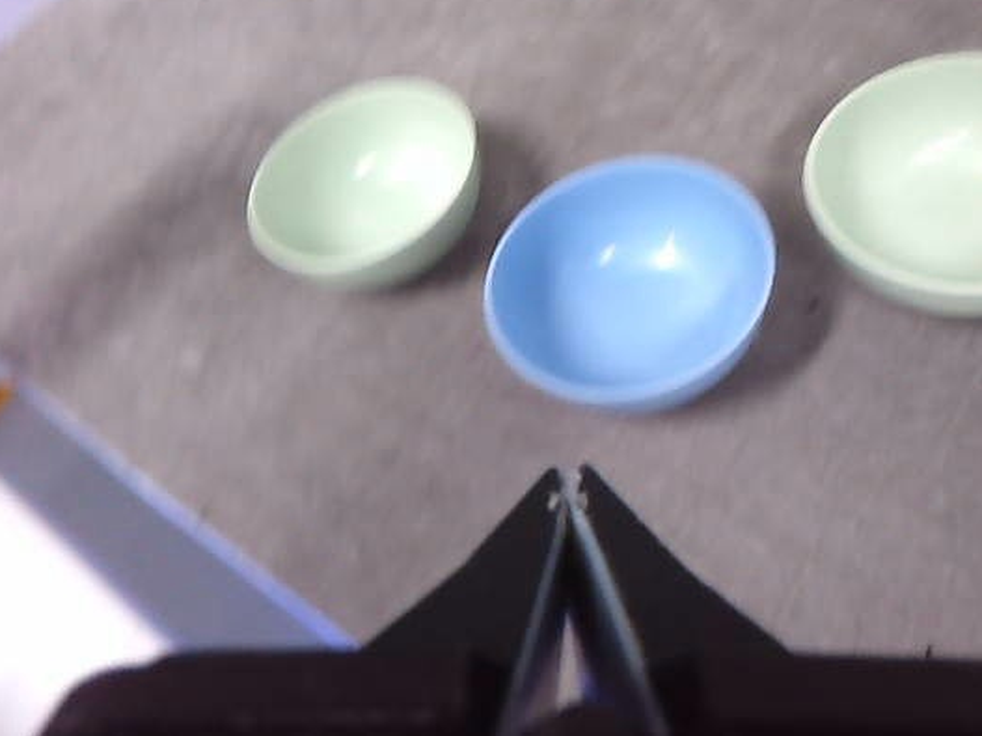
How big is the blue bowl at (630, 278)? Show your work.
Physical size ~ 13.5 cm
Opposite edges: (492, 257), (766, 303)
Size in the image = sqrt((766 - 492)**2 + (303 - 257)**2) = 278 px
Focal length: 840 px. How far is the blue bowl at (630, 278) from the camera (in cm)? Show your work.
Depth = focal length * physical size / size in the image = 840 * 13.5 / 278 = 40.8 cm
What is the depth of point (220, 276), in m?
0.535
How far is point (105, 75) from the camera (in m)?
0.693
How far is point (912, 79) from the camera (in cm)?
40.8
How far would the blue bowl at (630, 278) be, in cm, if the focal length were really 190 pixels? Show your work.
Depth = focal length * physical size / size in the image = 190 * 13.5 / 278 = 9.2 cm
